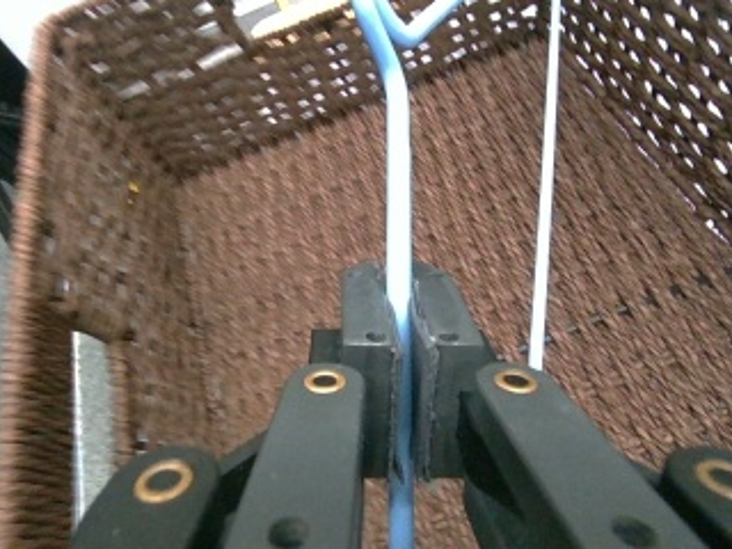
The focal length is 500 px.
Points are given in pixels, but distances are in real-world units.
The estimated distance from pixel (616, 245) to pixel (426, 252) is 89 mm.
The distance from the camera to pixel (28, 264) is 154 mm.
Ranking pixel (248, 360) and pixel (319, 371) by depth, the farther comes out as pixel (248, 360).
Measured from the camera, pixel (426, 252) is 260 mm away.
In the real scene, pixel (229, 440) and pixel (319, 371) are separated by 179 mm, point to point.
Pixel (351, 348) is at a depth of 79 mm.
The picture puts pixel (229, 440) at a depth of 232 mm.
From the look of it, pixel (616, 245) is 240 mm from the camera.
